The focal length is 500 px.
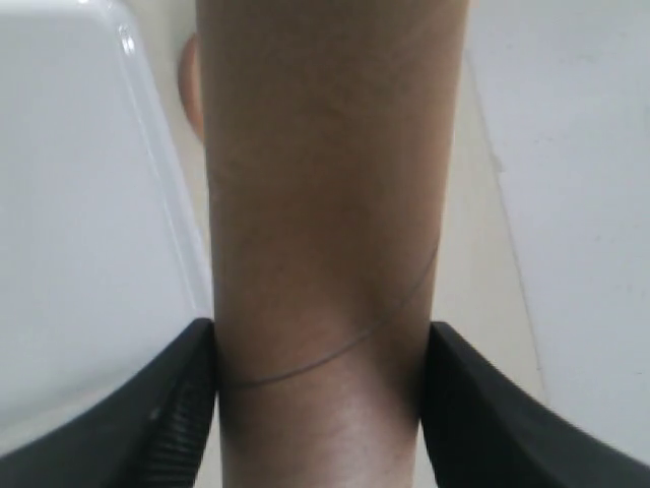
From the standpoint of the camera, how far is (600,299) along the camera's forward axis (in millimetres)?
472

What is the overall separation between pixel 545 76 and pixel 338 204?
451 mm

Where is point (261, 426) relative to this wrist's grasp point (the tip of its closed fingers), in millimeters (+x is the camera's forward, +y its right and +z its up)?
(-16, -12, -10)

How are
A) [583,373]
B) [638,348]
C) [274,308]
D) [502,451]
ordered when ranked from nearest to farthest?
1. [502,451]
2. [274,308]
3. [638,348]
4. [583,373]

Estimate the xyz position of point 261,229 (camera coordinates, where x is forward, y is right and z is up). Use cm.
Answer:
(8.9, -1.1, -0.1)

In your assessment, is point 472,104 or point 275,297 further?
point 472,104

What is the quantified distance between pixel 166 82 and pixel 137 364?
0.602ft

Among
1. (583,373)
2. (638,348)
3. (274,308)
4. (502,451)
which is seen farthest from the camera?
(583,373)

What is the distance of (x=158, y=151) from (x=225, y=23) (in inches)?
10.45

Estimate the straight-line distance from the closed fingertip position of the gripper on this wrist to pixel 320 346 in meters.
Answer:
0.027

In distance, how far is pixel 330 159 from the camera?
0.271 feet

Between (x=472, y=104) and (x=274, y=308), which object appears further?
(x=472, y=104)

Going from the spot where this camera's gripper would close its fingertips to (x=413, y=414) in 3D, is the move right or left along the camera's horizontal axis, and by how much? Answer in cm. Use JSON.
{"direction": "right", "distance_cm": 2.1}

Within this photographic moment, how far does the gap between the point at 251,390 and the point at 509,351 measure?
0.469 meters

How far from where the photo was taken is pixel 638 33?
1.305ft

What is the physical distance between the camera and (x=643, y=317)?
0.444m

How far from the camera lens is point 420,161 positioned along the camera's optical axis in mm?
88

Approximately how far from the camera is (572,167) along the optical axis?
1.525ft

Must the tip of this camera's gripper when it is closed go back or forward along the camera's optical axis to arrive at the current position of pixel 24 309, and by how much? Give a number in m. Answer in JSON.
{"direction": "forward", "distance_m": 0.156}

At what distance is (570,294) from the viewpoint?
49.6 centimetres

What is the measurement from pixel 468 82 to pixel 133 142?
1.164 ft

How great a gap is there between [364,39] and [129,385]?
0.223ft

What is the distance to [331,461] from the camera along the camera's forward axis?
105 millimetres

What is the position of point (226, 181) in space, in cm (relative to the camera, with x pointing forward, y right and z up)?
(9.1, -1.7, 0.8)

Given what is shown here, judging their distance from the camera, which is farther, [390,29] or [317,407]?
[317,407]

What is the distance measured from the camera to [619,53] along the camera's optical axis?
0.412 m

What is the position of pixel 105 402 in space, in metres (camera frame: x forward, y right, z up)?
(0.080, -0.034, -0.028)
